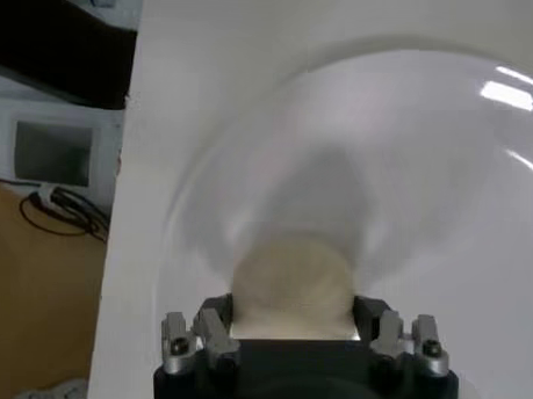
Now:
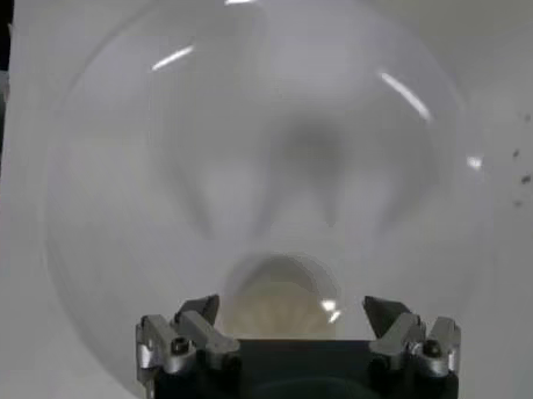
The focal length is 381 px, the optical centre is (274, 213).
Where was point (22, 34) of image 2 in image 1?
[138, 105]
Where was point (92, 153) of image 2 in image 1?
[208, 240]
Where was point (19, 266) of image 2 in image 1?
[121, 356]
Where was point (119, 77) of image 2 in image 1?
[242, 156]
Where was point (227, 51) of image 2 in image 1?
[362, 127]
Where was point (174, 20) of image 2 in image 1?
[307, 94]
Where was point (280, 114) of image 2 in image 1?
[419, 198]
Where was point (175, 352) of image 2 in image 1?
on the gripper
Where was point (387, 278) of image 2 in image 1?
out of view
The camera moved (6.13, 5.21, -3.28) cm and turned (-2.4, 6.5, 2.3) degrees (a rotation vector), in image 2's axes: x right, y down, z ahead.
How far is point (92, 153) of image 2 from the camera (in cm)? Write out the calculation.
In image 1: (208, 240)
Lens distortion: small
With the camera's turn undone = (208, 240) rotated by (2.4, -6.5, -2.3) degrees = (163, 228)
Disparity in y = 228 − 153 = 75 px
Pixels from centre = 228 − 213 = 15 px
Depth = (focal length × move down − pixels from centre × move ahead) ÷ disparity = (381 × 5.21 − 15 × (-3.28)) ÷ 75 = (1985.01 − (-49.2)) ÷ 75 = 2034.21 ÷ 75 = 27.1 cm
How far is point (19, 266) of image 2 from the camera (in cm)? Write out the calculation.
In image 1: (121, 356)
Lens distortion: small
With the camera's turn undone = (121, 356) rotated by (2.4, -6.5, -2.3) degrees = (77, 352)
Disparity in y = 352 − 266 = 86 px
Pixels from centre = 352 − 213 = 139 px
Depth = (focal length × move down − pixels from centre × move ahead) ÷ disparity = (381 × 5.21 − 139 × (-3.28)) ÷ 86 = (1985.01 − (-455.92)) ÷ 86 = 2440.93 ÷ 86 = 28.4 cm
